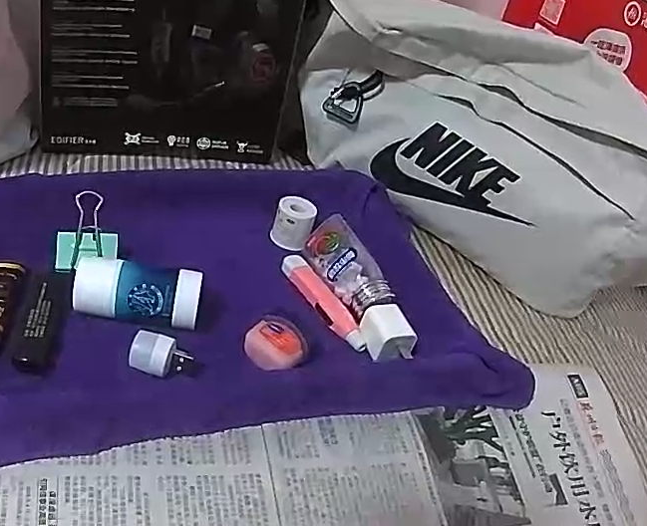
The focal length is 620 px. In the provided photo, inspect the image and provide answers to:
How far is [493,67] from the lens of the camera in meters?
0.498

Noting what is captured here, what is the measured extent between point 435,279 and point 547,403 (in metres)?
0.119

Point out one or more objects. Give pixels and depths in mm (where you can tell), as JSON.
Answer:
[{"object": "purple towel", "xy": [145, 403], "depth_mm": 288}, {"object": "clear bottle", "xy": [349, 273]}, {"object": "small white plug", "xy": [159, 354], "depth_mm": 322}, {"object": "grey Nike bag", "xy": [512, 163], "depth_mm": 474}, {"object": "black box", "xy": [171, 33], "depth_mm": 465}, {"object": "white tape roll", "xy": [292, 223], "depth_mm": 450}]

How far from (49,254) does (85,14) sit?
7.91 inches

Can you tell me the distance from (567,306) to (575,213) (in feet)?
0.285

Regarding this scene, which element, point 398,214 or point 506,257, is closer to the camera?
point 506,257

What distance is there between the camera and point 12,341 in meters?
0.322

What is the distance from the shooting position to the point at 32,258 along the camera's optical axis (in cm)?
38.0

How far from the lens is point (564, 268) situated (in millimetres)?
479

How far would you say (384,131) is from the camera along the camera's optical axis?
0.517 m

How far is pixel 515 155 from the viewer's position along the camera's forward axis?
0.473 meters

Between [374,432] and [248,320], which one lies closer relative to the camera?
[374,432]

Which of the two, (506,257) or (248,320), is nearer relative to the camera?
(248,320)

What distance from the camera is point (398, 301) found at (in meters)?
0.446

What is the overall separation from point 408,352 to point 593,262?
0.655ft

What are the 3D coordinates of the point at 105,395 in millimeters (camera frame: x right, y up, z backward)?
(-106, -64, -279)

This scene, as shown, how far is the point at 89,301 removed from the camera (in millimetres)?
338

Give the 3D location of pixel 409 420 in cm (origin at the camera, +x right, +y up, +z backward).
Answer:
(5.5, -9.4, -36.8)
